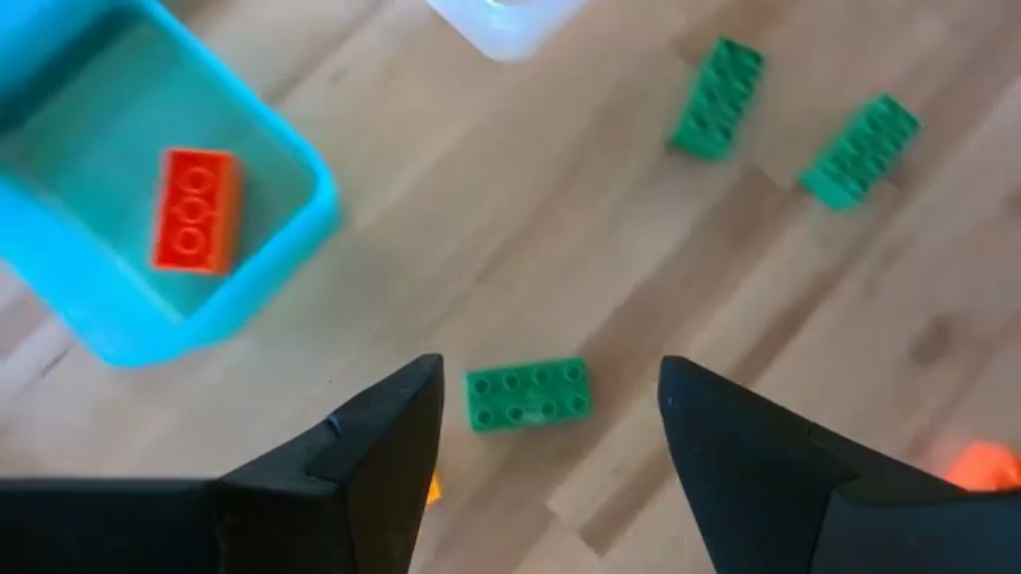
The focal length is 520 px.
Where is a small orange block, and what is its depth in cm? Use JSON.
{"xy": [200, 201], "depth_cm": 26.7}
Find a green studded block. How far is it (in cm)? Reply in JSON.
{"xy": [863, 152], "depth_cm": 28.8}
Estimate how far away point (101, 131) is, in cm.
29.0
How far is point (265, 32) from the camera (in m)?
0.30
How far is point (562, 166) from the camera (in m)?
0.30
